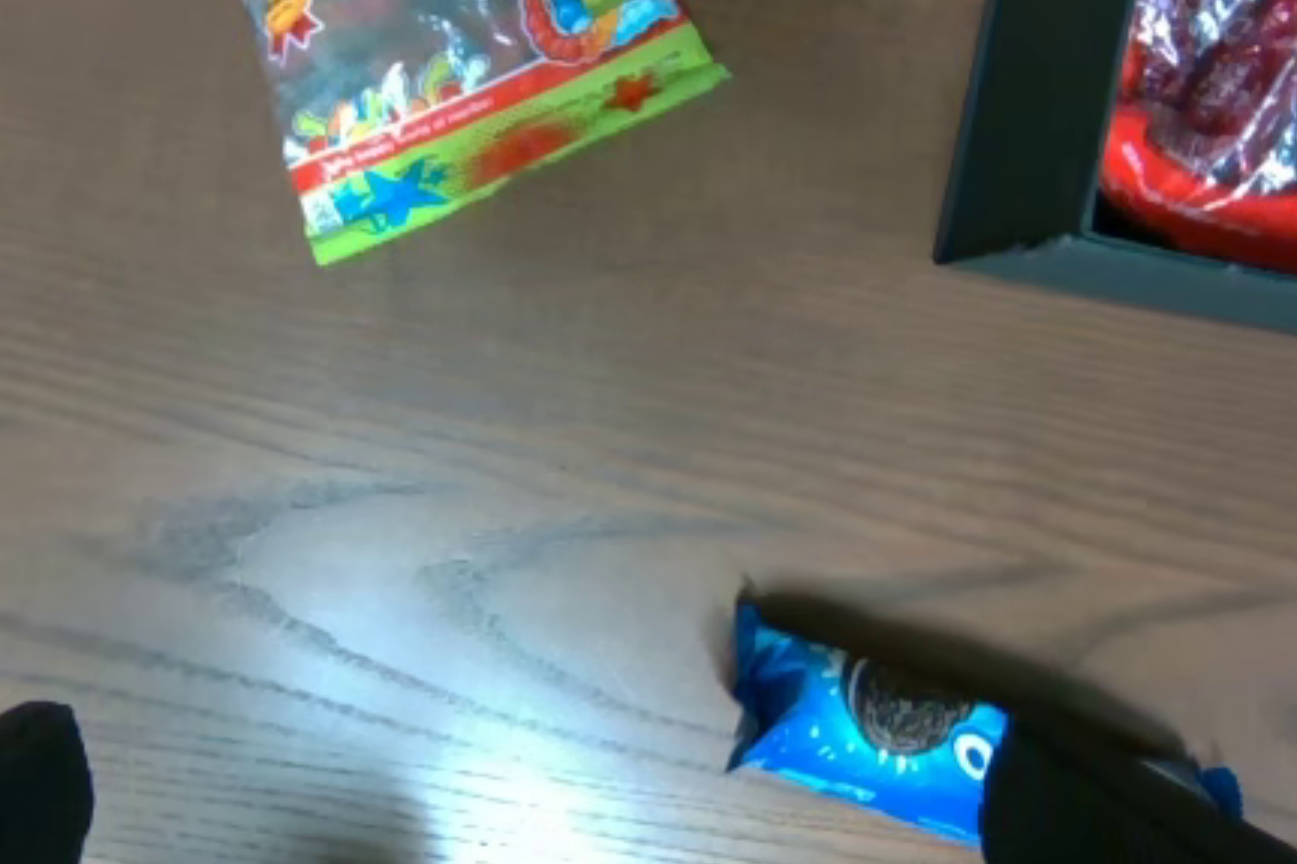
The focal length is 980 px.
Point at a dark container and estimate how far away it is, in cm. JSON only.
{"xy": [1033, 230], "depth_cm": 26.7}
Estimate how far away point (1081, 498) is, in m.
0.337
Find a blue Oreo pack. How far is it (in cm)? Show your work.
Position in the image: (853, 727)
Endpoints: (833, 796), (878, 662)
Apparent size = sqrt((878 - 833)**2 + (796 - 662)**2) = 141 px
Actual size ~ 4.4 cm
Distance from the camera = focal length * actual size / apparent size = 980 * 4.4 / 141 = 30.6 cm
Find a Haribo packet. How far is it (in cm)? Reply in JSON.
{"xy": [470, 22], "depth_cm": 29.1}
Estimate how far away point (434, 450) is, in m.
0.331
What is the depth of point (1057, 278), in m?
0.312
